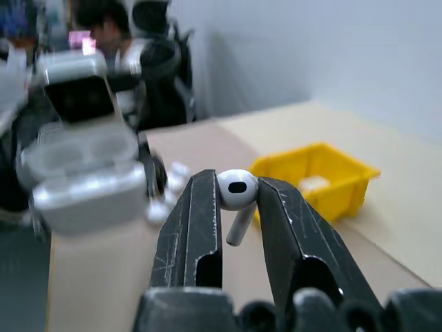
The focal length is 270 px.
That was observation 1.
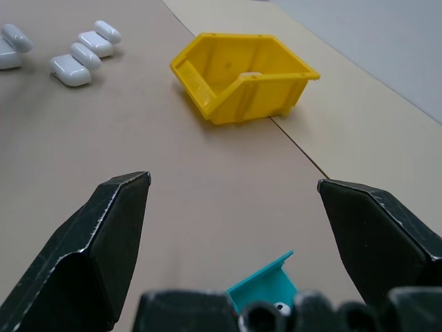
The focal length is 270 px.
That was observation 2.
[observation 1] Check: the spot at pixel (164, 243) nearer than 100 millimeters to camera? Yep.
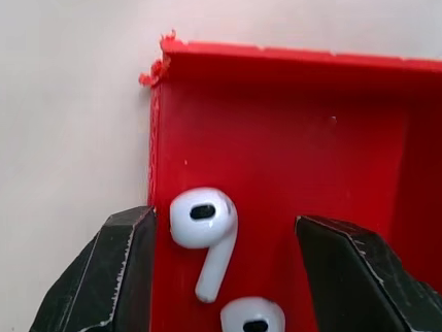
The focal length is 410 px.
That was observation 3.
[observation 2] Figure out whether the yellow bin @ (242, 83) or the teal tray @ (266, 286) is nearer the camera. The teal tray.
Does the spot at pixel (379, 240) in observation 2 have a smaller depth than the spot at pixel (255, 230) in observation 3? Yep.
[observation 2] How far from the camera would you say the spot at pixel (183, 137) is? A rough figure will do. Approximately 313 millimeters.
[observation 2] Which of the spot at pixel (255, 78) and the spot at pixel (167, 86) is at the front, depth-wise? The spot at pixel (255, 78).
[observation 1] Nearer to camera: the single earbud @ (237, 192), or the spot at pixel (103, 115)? The single earbud @ (237, 192).
